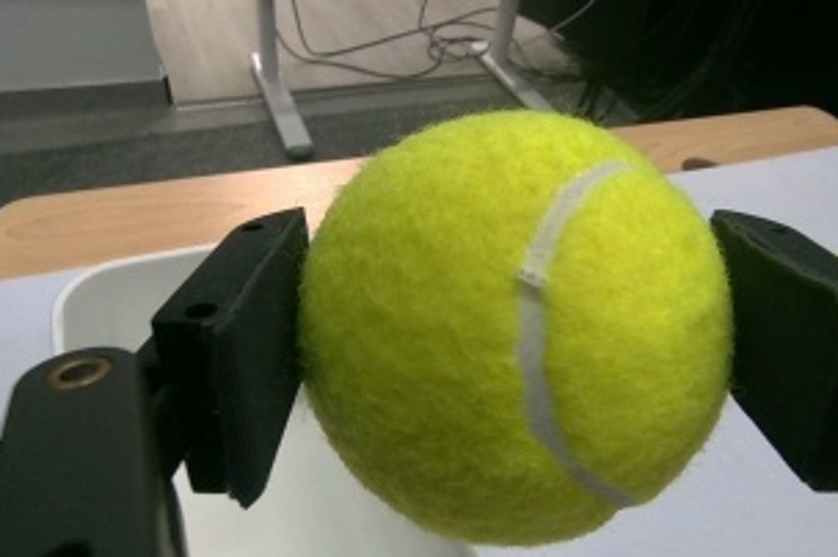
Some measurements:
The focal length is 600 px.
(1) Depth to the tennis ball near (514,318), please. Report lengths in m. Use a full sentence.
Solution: The tennis ball near (514,318) lies at roughly 0.076 m from the camera.
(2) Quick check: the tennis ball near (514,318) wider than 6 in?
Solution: No
